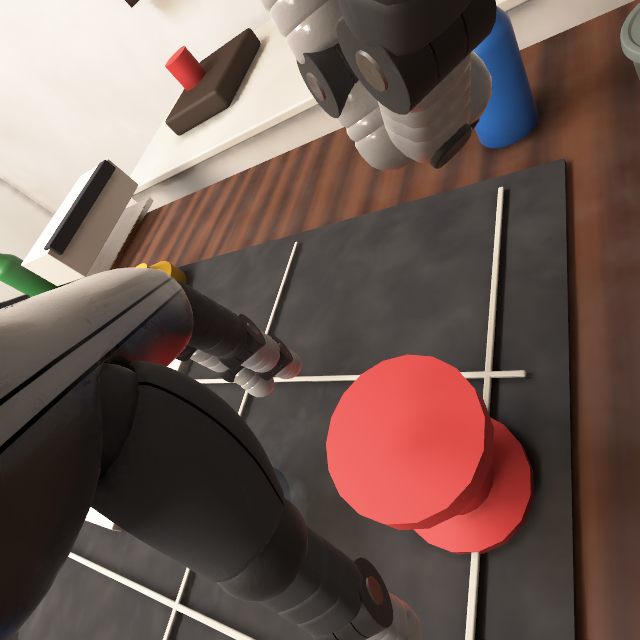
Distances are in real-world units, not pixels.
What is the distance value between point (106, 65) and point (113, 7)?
230 mm

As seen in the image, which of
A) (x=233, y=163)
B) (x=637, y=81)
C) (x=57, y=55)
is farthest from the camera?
(x=57, y=55)

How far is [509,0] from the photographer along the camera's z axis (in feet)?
1.943

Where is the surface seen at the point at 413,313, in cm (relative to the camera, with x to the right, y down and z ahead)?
(8.2, -0.6, 38.7)

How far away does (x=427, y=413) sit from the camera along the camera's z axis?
227 mm

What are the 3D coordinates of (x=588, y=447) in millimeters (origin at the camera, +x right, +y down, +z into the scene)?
(161, 77, 266)

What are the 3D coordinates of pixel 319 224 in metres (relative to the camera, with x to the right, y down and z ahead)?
(-0.001, -0.119, 0.551)

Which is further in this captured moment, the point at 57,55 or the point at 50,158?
the point at 50,158

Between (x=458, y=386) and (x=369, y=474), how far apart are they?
6.4cm

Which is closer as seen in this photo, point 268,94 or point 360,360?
point 360,360

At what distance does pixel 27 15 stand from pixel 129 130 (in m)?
0.450

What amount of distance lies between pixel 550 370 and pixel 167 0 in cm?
150.9

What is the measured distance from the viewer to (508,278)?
0.350m

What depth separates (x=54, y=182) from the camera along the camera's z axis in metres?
2.216

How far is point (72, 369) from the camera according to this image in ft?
0.233

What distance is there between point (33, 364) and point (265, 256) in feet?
1.695

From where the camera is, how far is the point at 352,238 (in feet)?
1.606

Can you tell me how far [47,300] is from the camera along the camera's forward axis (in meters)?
0.087

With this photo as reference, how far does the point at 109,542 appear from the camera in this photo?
1.521 feet

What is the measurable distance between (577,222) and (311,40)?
33.6cm

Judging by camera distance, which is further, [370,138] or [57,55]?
[57,55]

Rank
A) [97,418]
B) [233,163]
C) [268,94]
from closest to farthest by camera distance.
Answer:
[97,418], [268,94], [233,163]

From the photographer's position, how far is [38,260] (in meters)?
0.813
